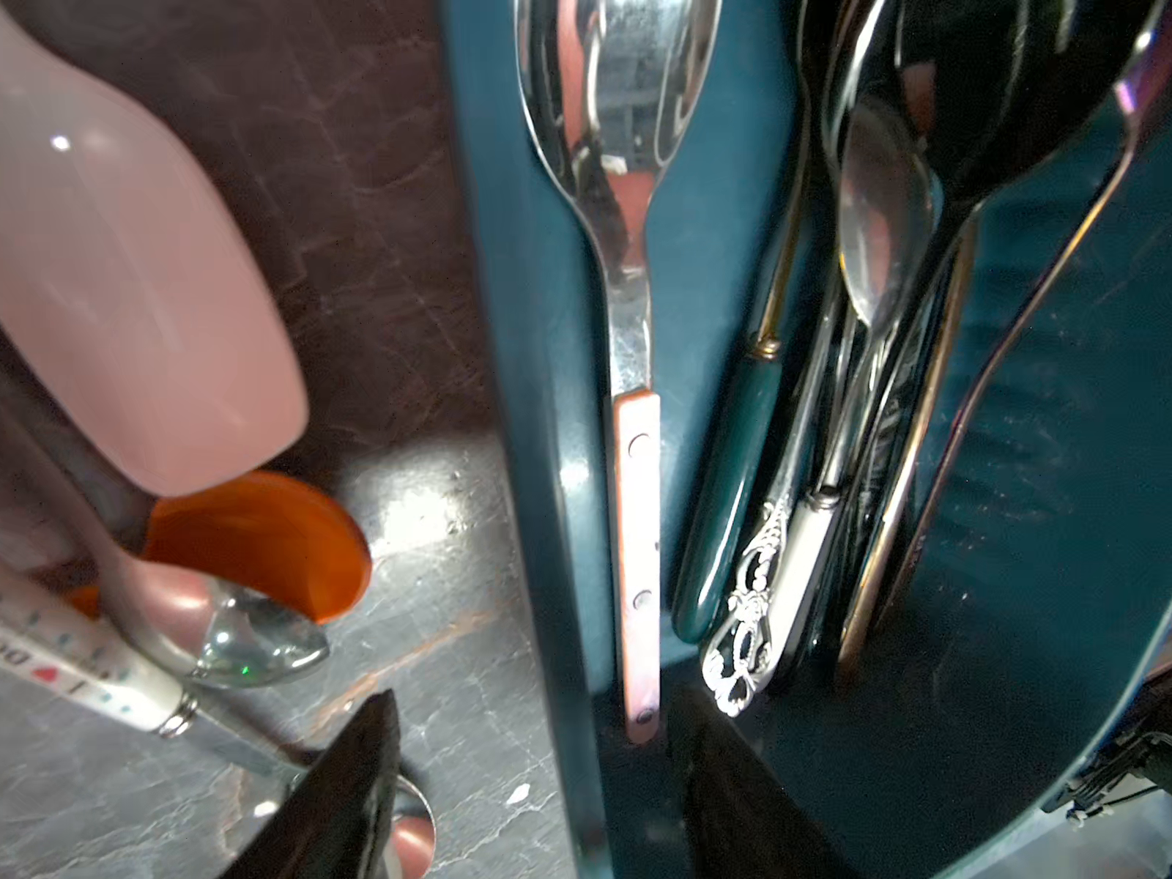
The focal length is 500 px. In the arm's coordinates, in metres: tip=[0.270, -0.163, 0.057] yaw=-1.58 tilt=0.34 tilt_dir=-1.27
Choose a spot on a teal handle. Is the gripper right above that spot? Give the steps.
Teal handle: at (744, 419)
Going straight down, the gripper lands at: (483, 573)
Gap right in the picture ≈ 0.069 m
Gap up in the picture ≈ 0.038 m
Picture right, in the arm's axes = (cos(yaw), sin(yaw)) = (cos(-1.58), sin(-1.58)) = (-0.009, -1.000)
Picture up, in the arm's axes = (-sin(yaw), cos(yaw)) = (1.000, -0.009)
Move = gap right · picture right + gap up · picture up = 0.069 · (-0.009, -1.000) + 0.038 · (1.000, -0.009) = (0.037, -0.069) m
New position = tip + move = (0.270, -0.163) + (0.037, -0.069) = (0.307, -0.232) m
Distance to move = √(0.037² + (-0.069)²) = 0.078 m
Lined up (within 0.02 m)? 0.078 ≥ 0.02, so no
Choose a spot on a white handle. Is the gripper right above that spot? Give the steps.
White handle: at (637, 407)
Going straight down, the gripper lands at: (483, 573)
Gap right in the picture ≈ 0.036 m
Gap up in the picture ≈ 0.044 m
Picture right, in the arm's axes = (cos(yaw), sin(yaw)) = (cos(-1.58), sin(-1.58)) = (-0.009, -1.000)
Picture up, in the arm's axes = (-sin(yaw), cos(yaw)) = (1.000, -0.009)
Move = gap right · picture right + gap up · picture up = 0.036 · (-0.009, -1.000) + 0.044 · (1.000, -0.009) = (0.044, -0.036) m
New position = tip + move = (0.270, -0.163) + (0.044, -0.036) = (0.314, -0.199) m
Distance to move = √(0.044² + (-0.036)²) = 0.057 m
Lined up (within 0.02 m)? 0.057 ≥ 0.02, so no
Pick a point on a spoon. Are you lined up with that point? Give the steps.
Spoon: at (612, 62)
Going straight down, the gripper lands at: (483, 573)
Gap right in the picture ≈ 0.023 m
Gap up in the picture ≈ 0.107 m
Picture right, in the arm's axes = (cos(yaw), sin(yaw)) = (cos(-1.58), sin(-1.58)) = (-0.009, -1.000)
Picture up, in the arm's axes = (-sin(yaw), cos(yaw)) = (1.000, -0.009)
Move = gap right · picture right + gap up · picture up = 0.023 · (-0.009, -1.000) + 0.107 · (1.000, -0.009) = (0.107, -0.024) m
New position = tip + move = (0.270, -0.163) + (0.107, -0.024) = (0.377, -0.187) m
Distance to move = √(0.107² + (-0.024)²) = 0.110 m
Lined up (within 0.02 m)? 0.110 ≥ 0.02, so no
